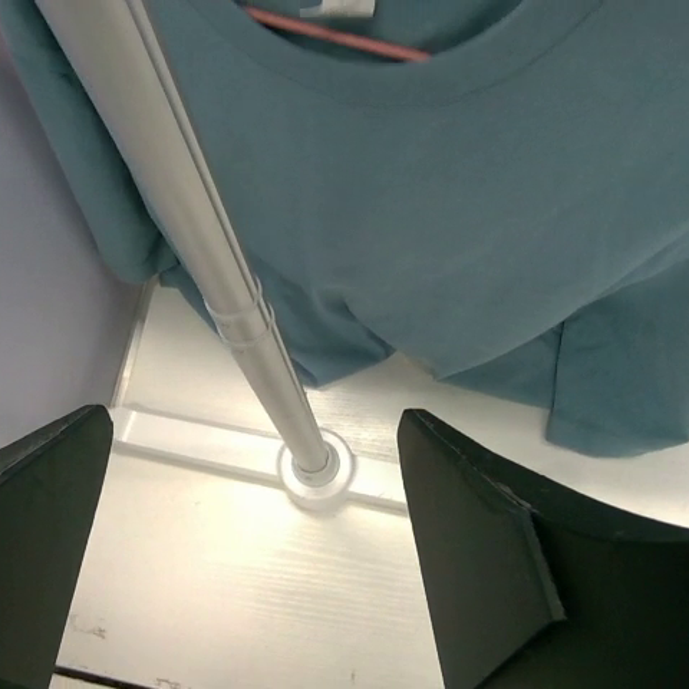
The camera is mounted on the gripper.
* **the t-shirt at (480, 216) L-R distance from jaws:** 0.113 m to the right.
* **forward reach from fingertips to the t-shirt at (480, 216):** 0.159 m.
